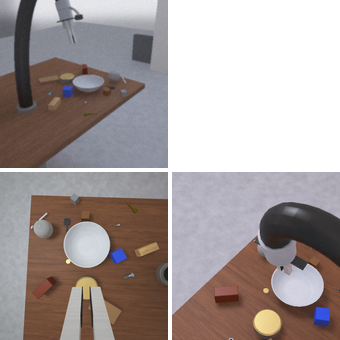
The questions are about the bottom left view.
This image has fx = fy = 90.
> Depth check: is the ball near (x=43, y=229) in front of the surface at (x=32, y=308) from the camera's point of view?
yes
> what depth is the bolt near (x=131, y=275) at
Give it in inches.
13.4 inches
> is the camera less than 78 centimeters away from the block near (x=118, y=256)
yes
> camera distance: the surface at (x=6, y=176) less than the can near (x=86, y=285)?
no
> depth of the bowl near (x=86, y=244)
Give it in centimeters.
35.3 centimeters
